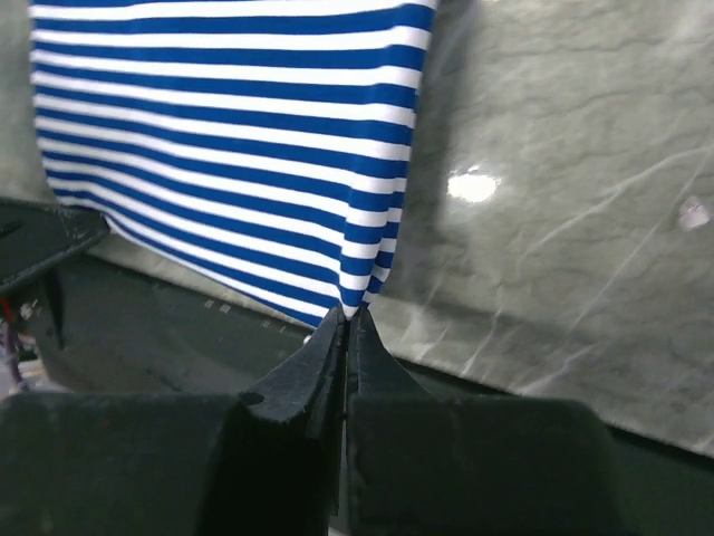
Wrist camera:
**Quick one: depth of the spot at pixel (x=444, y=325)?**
0.164 m

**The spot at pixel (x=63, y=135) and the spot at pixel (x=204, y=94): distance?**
0.106 m

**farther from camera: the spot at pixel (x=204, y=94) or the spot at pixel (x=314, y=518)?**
the spot at pixel (x=204, y=94)

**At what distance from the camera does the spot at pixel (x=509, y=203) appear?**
0.137 m

